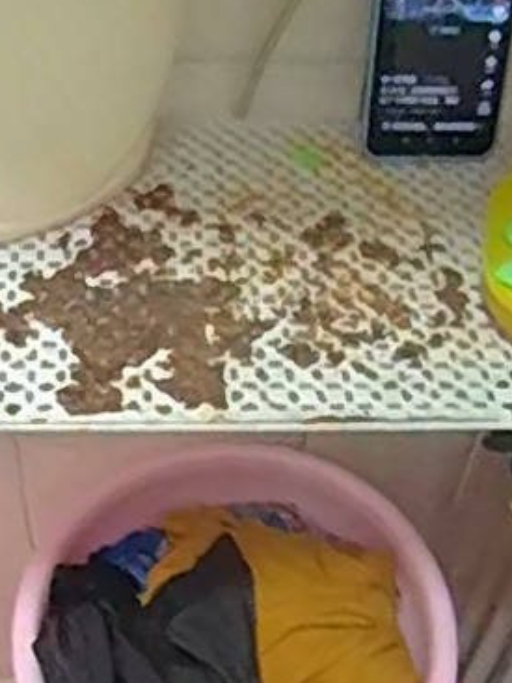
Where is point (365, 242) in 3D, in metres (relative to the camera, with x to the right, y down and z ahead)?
(0.063, -0.056, 0.634)

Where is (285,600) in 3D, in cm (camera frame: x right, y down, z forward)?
(2.3, 20.2, 83.9)

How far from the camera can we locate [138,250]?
2.001ft

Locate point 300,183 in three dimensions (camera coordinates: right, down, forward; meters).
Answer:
(0.027, -0.093, 0.666)

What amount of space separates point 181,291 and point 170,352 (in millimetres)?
47

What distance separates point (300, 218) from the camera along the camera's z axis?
64.4 centimetres

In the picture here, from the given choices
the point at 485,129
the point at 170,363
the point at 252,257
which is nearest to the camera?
the point at 170,363

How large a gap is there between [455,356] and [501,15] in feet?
0.704

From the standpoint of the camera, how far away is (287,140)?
691 millimetres

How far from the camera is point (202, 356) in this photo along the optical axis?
1.840 ft

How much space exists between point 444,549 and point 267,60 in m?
0.552

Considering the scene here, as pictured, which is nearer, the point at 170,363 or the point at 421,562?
the point at 170,363

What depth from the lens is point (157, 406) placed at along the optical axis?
21.09 inches

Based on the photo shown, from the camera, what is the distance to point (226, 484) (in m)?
0.955

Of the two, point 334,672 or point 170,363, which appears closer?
point 170,363

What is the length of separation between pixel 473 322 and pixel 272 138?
0.182 m

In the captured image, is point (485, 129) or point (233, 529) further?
point (233, 529)

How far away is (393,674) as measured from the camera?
0.838 metres

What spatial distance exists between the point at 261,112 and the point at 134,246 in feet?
0.494

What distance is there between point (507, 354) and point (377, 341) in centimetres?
6.9

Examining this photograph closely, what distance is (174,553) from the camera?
0.857m

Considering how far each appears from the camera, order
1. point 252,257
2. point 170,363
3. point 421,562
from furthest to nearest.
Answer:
point 421,562 > point 252,257 > point 170,363

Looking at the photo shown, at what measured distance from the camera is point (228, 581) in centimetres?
80.1
